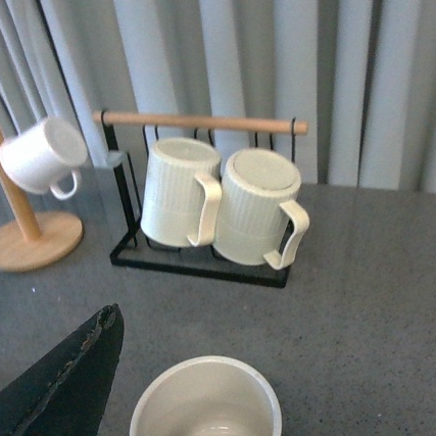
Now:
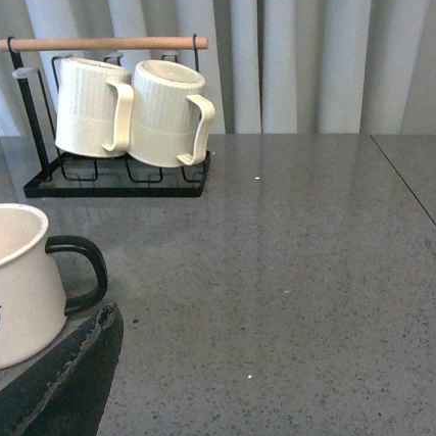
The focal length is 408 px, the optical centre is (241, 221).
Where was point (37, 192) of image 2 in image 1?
[122, 262]
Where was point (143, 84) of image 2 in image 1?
[233, 189]
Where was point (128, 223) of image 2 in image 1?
[206, 319]
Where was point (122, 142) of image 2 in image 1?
[206, 239]
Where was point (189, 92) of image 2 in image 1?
[282, 199]
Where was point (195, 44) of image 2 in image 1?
[293, 130]
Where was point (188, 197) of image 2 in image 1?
[271, 287]
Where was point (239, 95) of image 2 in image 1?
[337, 146]
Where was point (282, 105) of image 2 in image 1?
[385, 160]
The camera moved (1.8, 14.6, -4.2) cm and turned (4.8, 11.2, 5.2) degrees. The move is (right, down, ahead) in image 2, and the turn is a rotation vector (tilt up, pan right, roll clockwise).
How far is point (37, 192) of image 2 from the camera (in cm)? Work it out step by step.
Match in image 1: (122, 262)
Lens distortion: small
Corrected for the turn = (122, 262) rotated by (-4.8, -11.2, -5.2) degrees = (33, 317)
Parallax in y = 317 − 192 = 125 px
Pixels from centre = 317 − 221 = 96 px
Depth = (focal length × move down − pixels from centre × move ahead) / parallax = (408 × 14.6 − 96 × (-4.2)) / 125 = (5956.8 − (-403.2)) / 125 = 6360 / 125 = 50.9 cm
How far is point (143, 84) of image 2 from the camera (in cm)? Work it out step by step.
Match in image 1: (233, 189)
Lens distortion: small
Corrected for the turn = (233, 189) rotated by (-4.8, -11.2, -5.2) degrees = (151, 228)
Parallax in y = 228 − 84 = 144 px
Pixels from centre = 228 − 221 = 7 px
Depth = (focal length × move down − pixels from centre × move ahead) / parallax = (408 × 14.6 − 7 × (-4.2)) / 144 = (5956.8 − (-29.4)) / 144 = 5986.2 / 144 = 41.6 cm
